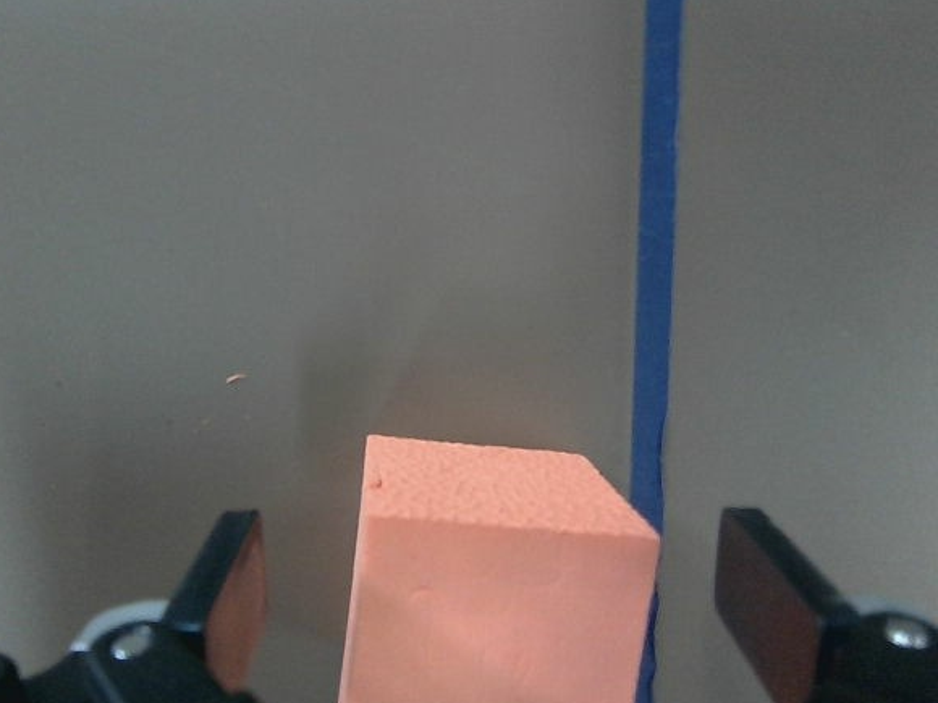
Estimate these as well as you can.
Find the gripper displacement, left-right and up-down in the camera view, that aligns it with the small matte orange foam cube. I need it in millimetres.
3 to the right / 3 down
